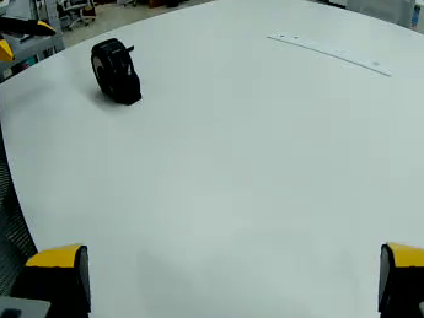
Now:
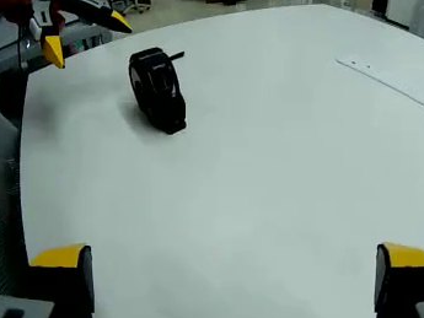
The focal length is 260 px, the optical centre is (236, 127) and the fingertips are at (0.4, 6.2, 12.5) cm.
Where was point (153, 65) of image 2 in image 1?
[111, 50]
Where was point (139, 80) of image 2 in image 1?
[101, 65]
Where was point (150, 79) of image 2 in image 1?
[110, 62]
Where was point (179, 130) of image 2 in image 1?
[136, 101]
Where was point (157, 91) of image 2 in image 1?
[116, 71]
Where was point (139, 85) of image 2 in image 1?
[101, 69]
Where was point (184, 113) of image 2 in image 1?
[139, 87]
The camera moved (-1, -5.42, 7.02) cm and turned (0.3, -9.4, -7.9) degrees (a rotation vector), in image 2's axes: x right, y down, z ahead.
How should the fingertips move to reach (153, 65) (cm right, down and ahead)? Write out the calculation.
Same point in image 1: (111, 50)
Lens distortion: too large to triangulate
Depth ≈ 27.8 cm
Right of the camera ≈ -9.5 cm
Down from the camera ≈ -7.0 cm
Offset = (right, down, depth) − fingertips = (-9.5, -7.0, 27.8) − (0.4, 6.2, 12.5) = (-9.9, -13.2, 15.3) cm
Would closing now pinch that exact spot? no
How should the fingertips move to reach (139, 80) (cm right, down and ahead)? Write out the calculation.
Same point in image 1: (101, 65)
Lens distortion: too large to triangulate
Depth ≈ 29.0 cm
Right of the camera ≈ -11.6 cm
Down from the camera ≈ -5.5 cm
Offset = (right, down, depth) − fingertips = (-11.6, -5.5, 29.0) − (0.4, 6.2, 12.5) = (-12.0, -11.7, 16.5) cm
Would closing now pinch that exact spot? no
